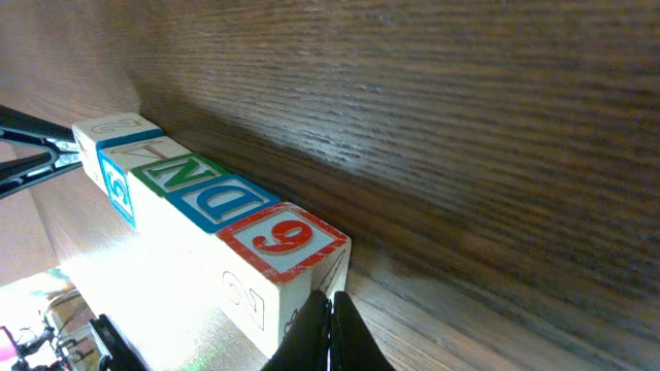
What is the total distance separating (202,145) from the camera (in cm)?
14.6

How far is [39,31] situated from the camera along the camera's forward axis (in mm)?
267

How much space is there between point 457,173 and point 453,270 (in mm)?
25

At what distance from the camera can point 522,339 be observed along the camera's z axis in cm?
7.5

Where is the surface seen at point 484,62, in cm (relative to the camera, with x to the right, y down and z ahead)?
(3.0, -2.3, 6.4)

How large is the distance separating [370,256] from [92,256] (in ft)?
1.48

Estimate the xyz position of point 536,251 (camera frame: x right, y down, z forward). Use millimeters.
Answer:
(43, 14, 67)

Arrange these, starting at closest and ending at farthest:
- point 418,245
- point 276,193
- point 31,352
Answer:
point 418,245 → point 276,193 → point 31,352

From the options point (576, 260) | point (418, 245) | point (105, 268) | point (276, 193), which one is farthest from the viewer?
point (105, 268)

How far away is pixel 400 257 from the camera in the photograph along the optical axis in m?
0.09

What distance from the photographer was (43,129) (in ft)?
0.53

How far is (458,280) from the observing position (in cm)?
8.1

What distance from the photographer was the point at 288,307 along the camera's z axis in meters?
0.09

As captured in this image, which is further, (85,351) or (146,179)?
(85,351)

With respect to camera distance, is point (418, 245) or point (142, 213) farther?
point (142, 213)

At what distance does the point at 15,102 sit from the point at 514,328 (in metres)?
0.62

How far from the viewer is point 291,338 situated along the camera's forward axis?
6.5cm

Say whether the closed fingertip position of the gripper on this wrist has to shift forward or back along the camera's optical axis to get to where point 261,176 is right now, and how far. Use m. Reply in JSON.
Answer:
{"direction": "forward", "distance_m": 0.028}

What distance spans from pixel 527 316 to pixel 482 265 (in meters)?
0.01

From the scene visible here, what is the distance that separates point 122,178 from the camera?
0.444 feet

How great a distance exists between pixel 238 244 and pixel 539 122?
7.7 cm

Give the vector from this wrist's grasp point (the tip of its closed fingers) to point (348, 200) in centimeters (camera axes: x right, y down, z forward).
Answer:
(0.6, -3.0, 0.3)

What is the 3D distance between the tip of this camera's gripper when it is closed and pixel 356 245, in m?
0.02

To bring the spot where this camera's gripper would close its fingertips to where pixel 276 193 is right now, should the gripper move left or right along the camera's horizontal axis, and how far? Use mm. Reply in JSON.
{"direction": "left", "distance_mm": 18}

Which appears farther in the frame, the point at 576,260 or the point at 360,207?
the point at 360,207

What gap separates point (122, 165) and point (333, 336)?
0.11m

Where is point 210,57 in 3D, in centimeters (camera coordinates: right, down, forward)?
(-4.3, -4.7, 12.2)
